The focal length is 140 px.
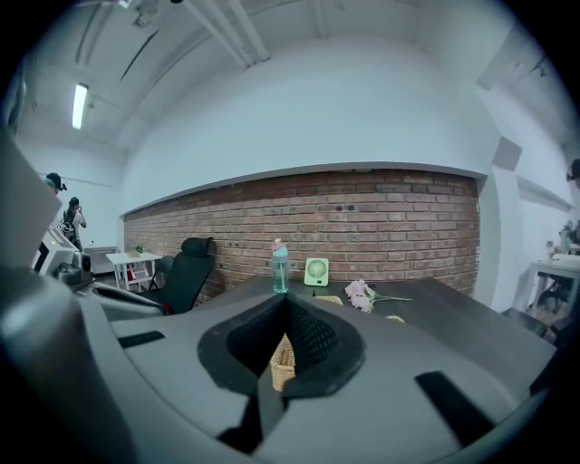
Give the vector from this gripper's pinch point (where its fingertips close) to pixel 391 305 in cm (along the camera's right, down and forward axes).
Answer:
(43.6, 26.7, 33.6)

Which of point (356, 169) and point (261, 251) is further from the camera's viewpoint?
point (261, 251)

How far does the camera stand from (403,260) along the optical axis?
679mm

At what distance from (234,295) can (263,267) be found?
34.9cm

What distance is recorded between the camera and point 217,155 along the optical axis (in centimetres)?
91.2

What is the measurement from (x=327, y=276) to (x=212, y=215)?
40.08 inches

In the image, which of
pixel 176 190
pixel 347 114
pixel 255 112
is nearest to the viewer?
pixel 347 114

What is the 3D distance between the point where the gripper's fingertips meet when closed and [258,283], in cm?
76.2

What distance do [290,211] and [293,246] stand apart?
0.758ft

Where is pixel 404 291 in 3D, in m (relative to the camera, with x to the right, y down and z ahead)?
(0.592, 0.319, 0.535)

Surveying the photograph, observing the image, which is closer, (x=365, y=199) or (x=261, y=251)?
(x=365, y=199)

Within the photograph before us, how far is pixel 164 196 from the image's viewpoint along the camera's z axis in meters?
1.146

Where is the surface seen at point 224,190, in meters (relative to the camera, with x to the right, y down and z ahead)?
(-0.528, -0.313, 1.050)

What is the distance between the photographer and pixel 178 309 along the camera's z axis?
70.4cm

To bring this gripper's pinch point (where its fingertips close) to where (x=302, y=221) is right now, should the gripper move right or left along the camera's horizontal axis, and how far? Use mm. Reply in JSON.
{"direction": "right", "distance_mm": 96}

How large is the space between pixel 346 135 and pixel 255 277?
3.456 ft

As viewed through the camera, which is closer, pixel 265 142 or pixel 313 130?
pixel 313 130

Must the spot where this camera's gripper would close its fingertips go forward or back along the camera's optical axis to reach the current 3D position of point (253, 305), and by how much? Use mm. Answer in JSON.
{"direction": "back", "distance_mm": 18}

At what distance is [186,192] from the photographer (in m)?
1.070

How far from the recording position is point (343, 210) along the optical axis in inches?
31.16

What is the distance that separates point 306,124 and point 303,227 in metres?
0.647

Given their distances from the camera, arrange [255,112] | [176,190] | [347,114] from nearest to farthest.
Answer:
[347,114]
[255,112]
[176,190]

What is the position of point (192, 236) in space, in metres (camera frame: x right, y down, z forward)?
(-0.924, 0.081, 1.166)

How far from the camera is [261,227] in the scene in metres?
0.946

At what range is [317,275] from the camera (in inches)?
29.84

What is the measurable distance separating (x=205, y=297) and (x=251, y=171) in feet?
3.973

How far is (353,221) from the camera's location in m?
0.773
